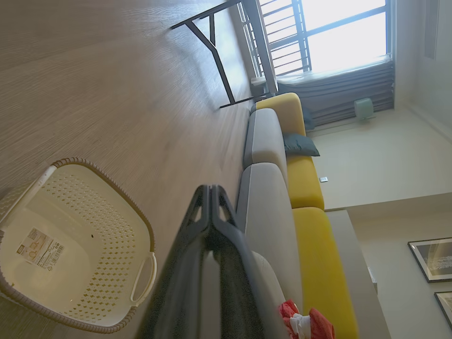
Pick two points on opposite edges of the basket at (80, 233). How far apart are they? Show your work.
Physical span ≈ 23.8 cm
Opposite edges: (29, 308), (115, 183)
Apparent span = √((115 − 29)² + (308 − 183)²) = 152 px
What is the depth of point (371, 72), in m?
3.46
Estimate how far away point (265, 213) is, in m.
1.48
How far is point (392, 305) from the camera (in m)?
1.93
